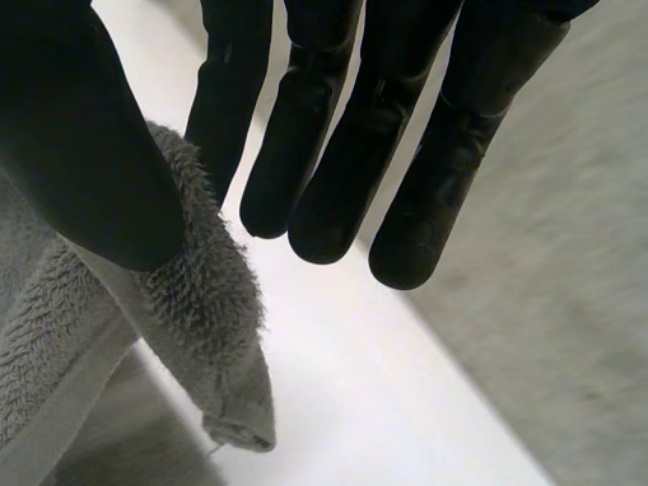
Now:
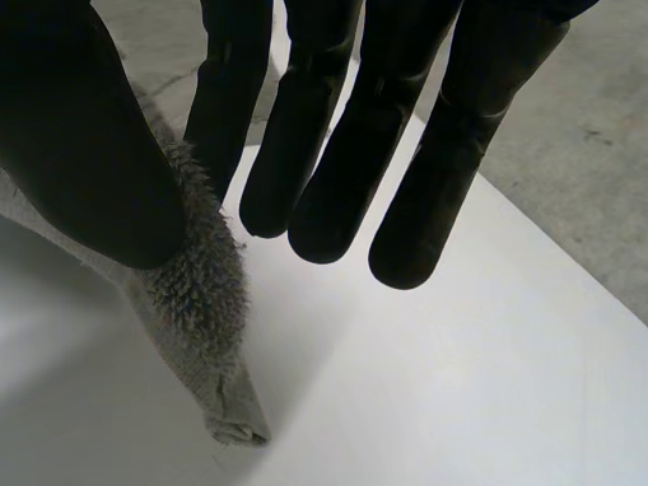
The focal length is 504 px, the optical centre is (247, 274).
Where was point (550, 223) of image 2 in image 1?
[551, 466]
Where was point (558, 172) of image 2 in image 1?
[560, 421]
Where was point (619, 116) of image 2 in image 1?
[617, 387]
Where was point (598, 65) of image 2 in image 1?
[599, 338]
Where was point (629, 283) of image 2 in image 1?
out of view
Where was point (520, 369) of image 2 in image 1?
out of view
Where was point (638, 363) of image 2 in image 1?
out of view
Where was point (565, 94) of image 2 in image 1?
[569, 355]
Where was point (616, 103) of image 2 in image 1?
[615, 375]
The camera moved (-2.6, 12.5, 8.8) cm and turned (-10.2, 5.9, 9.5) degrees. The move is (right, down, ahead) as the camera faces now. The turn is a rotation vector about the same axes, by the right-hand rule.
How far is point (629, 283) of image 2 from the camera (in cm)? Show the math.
In image 1: out of view, so can't triangulate
Estimated depth ≈ 57.3 cm
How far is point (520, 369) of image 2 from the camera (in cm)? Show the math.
In image 1: out of view, so can't triangulate
Estimated depth ≈ 33.0 cm
